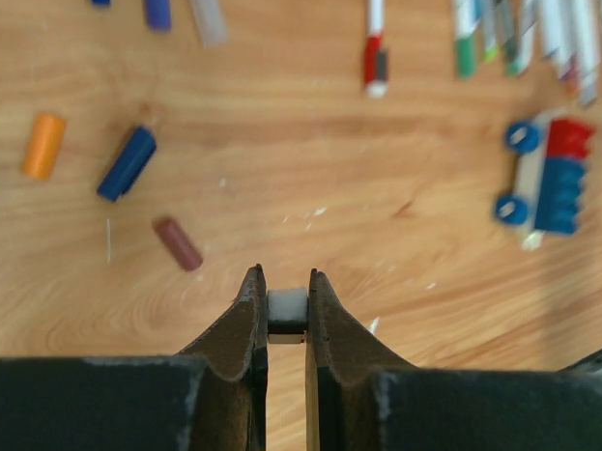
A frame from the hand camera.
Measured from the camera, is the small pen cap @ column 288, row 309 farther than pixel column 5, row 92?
Nope
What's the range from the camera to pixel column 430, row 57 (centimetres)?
About 31.6 centimetres from the camera.
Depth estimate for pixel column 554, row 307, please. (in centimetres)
Close to 43.8 centimetres.
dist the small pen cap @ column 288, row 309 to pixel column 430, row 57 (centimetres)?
I'd say 26.8 centimetres.
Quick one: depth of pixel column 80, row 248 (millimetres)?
Maybe 213 millimetres.
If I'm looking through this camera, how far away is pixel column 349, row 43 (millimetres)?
Close to 280 millimetres.
